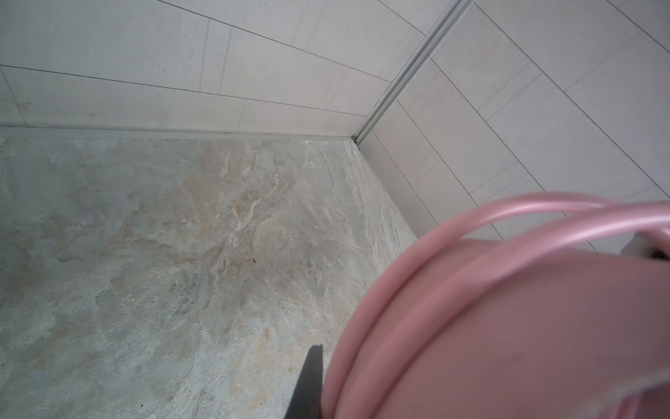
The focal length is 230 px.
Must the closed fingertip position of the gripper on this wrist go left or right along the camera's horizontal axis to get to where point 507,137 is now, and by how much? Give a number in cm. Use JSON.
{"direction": "right", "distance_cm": 45.6}

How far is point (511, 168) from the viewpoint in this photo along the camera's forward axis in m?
0.59

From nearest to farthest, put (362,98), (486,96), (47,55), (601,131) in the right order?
(47,55), (601,131), (486,96), (362,98)

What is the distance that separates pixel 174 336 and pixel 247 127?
451 mm

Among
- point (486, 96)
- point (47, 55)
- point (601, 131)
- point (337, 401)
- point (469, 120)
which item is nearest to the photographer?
point (337, 401)

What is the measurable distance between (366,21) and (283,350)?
636 mm

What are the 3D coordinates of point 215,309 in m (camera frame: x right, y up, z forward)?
(-0.161, -0.120, 0.347)

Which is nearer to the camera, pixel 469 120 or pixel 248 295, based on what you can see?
pixel 248 295

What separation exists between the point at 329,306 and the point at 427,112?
0.60 meters

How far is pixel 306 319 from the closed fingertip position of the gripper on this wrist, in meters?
0.34

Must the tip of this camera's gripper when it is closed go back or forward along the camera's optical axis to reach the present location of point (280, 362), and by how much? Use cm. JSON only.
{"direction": "forward", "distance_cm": 26.3}

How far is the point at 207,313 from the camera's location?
33.9 centimetres

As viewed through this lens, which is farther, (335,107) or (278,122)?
(335,107)

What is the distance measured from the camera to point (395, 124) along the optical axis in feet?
2.56

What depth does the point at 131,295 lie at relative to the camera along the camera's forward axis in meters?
0.30

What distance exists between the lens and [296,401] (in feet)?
0.23

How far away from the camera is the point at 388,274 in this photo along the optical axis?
0.222 feet

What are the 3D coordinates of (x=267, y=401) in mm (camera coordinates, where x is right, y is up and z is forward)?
(-78, -232, 325)

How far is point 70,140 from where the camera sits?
358mm

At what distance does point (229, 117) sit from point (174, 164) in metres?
0.17

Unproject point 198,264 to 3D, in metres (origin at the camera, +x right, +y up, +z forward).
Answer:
(-0.195, -0.061, 0.366)

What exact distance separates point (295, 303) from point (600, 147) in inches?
26.74

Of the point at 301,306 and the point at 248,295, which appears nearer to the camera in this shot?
the point at 248,295

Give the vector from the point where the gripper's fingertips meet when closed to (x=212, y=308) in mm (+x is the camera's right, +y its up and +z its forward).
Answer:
(-163, -67, 251)

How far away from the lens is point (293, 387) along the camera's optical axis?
349mm

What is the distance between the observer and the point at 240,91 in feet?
1.62

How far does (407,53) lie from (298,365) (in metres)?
0.76
